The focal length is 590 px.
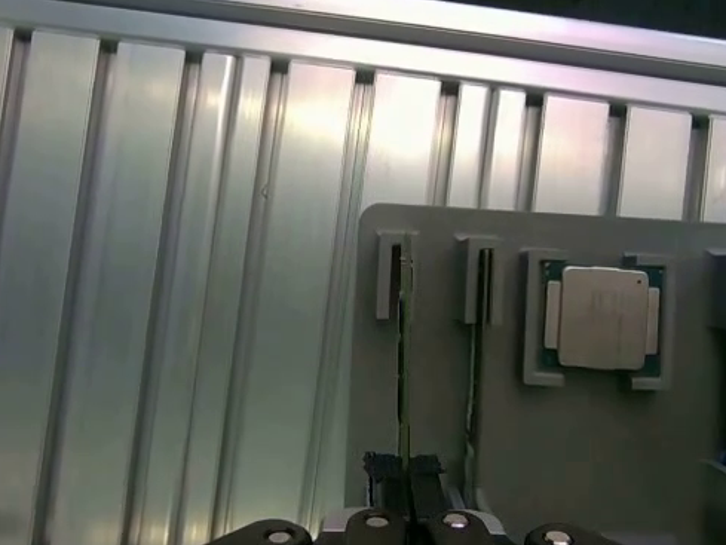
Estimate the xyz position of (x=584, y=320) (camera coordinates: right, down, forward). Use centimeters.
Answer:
(9.3, 2.0, 24.5)

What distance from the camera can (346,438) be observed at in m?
0.264

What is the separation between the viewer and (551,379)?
0.247 m

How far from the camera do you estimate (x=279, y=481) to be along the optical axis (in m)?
0.266

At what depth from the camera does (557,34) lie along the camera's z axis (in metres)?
0.266

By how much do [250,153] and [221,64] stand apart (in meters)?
0.044

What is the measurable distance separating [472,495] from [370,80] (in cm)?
19.0

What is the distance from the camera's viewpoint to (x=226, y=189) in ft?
0.879

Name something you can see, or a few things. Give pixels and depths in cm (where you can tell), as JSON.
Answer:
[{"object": "grey holder", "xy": [585, 456], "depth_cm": 25.6}, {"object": "ram", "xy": [409, 366]}]

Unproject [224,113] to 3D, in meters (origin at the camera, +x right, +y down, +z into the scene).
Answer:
(-0.064, -0.073, 0.268)

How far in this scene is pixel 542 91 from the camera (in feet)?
0.877

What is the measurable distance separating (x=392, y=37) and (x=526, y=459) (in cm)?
20.1

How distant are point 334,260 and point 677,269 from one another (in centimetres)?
15.4

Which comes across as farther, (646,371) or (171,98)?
(171,98)

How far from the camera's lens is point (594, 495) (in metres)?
0.256

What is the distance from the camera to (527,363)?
0.813 ft
